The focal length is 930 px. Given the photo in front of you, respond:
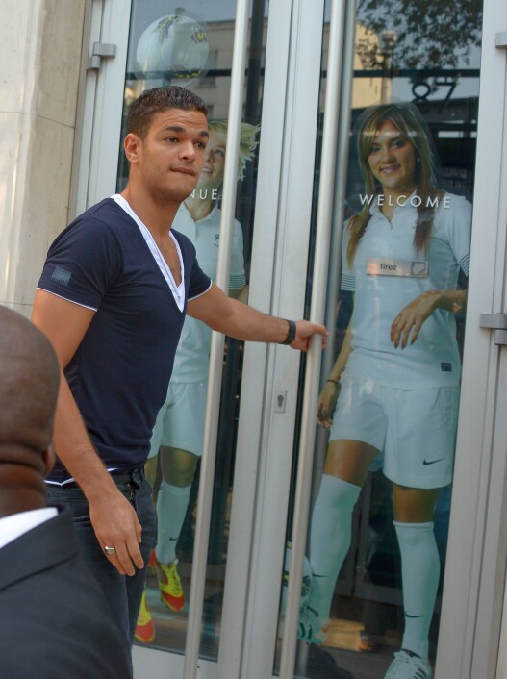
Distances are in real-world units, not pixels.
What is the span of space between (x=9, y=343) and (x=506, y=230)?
2.49 m

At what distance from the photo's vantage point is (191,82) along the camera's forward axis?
395 cm

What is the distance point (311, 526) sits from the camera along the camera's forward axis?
366 centimetres

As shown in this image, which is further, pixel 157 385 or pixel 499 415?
pixel 499 415

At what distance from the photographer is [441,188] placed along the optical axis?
11.6ft

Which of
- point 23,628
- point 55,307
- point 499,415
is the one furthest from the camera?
point 499,415

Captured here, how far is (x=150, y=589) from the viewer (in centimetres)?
389

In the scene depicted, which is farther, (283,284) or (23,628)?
(283,284)

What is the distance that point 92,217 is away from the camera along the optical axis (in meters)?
2.63

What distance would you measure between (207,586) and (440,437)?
3.67ft

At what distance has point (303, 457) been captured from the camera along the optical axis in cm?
343

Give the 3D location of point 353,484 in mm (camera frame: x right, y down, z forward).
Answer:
(388, 561, 3620)

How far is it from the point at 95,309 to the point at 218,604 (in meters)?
1.69

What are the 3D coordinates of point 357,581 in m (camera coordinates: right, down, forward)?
(0.40, 0.94, 3.62)

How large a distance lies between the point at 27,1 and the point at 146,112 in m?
1.30

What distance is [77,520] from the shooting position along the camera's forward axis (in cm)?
262

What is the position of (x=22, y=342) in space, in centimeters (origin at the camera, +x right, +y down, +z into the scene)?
(-32, 0, 131)

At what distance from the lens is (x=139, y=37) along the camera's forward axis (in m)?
4.04

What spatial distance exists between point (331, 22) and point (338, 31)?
1.8 inches

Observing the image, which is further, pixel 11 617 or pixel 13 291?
pixel 13 291

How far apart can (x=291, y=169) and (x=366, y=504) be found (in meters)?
1.34

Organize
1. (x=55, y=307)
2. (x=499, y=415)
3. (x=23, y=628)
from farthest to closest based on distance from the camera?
(x=499, y=415)
(x=55, y=307)
(x=23, y=628)

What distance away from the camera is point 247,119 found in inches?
148
